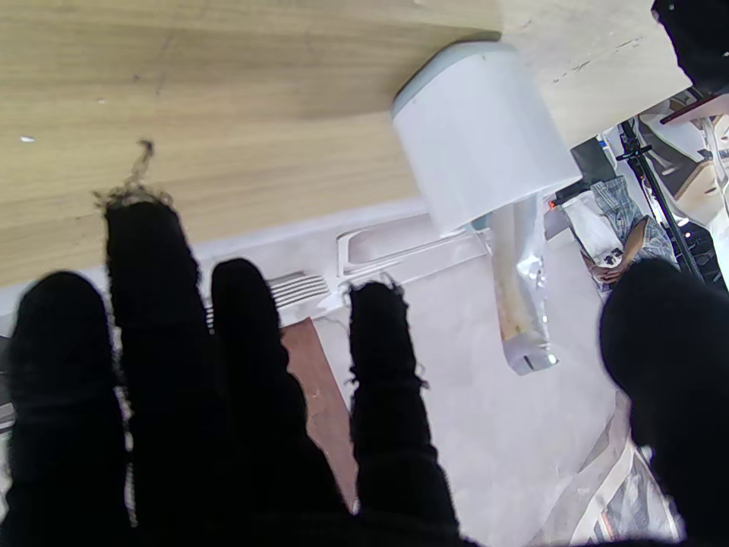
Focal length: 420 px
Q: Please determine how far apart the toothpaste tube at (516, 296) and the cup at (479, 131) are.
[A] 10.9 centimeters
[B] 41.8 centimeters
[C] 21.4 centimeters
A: A
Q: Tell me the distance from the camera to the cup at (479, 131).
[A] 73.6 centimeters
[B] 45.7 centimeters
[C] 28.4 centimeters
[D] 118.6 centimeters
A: C
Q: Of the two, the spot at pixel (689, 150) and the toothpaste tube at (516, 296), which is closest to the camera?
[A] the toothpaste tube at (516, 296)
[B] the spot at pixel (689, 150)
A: A
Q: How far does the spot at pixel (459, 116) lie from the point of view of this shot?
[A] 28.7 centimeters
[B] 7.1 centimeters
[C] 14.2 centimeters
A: A
